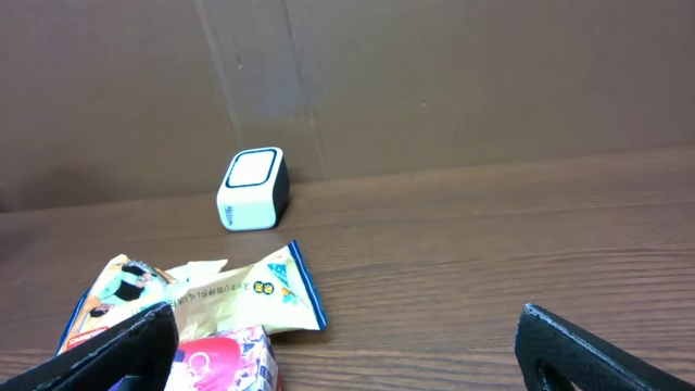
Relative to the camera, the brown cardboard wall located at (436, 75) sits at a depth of 0.555 meters.
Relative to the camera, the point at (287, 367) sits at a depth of 0.303 meters.
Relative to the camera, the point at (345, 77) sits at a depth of 0.578 meters.
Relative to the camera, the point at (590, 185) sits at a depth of 0.489 meters.
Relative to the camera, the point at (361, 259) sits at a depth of 0.425 meters.
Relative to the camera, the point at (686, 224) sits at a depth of 0.381 meters.
